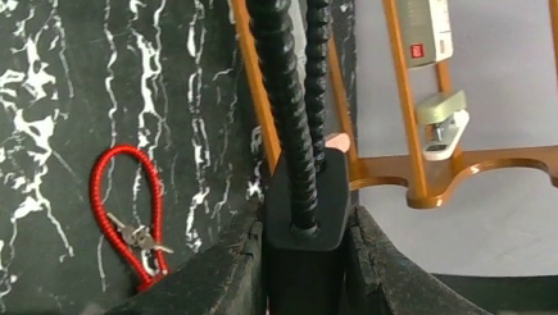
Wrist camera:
Give the depth of point [123, 132] relative to the camera. Report lengths in centimetres. Answer in JSON. Answer: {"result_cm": 43.5}
Give the depth of point [520, 247] relative to the camera. Report lengths in centimetres. Answer in JSON. Answer: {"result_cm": 70.9}
Give the depth of point [66, 160] relative to the camera. Report lengths in centimetres. Answer in JSON. Answer: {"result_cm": 39.2}
Give the depth of point [23, 74] relative to the camera. Report lengths in centimetres. Answer in JSON. Answer: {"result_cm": 37.0}
Give the depth of point [353, 164] relative to the camera. Report lengths in centimetres. Answer in JSON. Answer: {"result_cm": 70.2}
Give the depth of point [39, 13] relative to the camera. Report lengths in centimetres. Answer in JSON. Answer: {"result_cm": 38.0}
What's the z-distance of point [554, 73] from the camera, in centimetres? Answer in JSON. Answer: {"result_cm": 69.7}
From point [520, 247], how far is point [66, 160], in centimetres? Answer in JSON. Answer: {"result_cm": 57.3}
